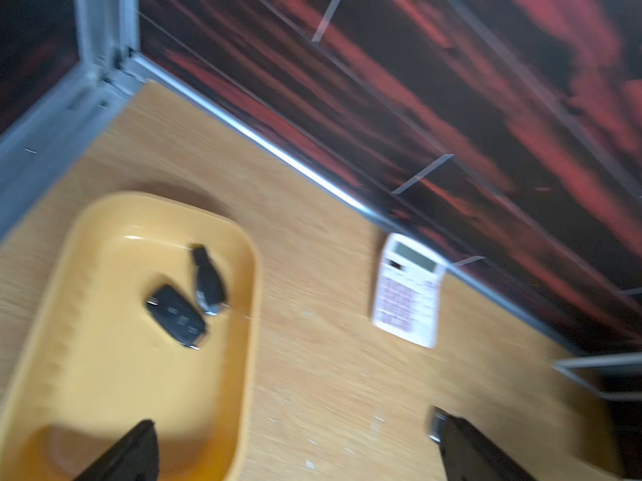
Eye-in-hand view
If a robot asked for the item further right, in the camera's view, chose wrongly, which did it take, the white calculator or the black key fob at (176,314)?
the black key fob
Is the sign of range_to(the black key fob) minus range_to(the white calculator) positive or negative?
negative
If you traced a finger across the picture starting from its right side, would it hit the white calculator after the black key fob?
no
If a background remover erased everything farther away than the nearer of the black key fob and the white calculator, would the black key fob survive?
yes
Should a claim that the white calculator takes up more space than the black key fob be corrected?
no
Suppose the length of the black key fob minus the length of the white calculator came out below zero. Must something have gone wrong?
no
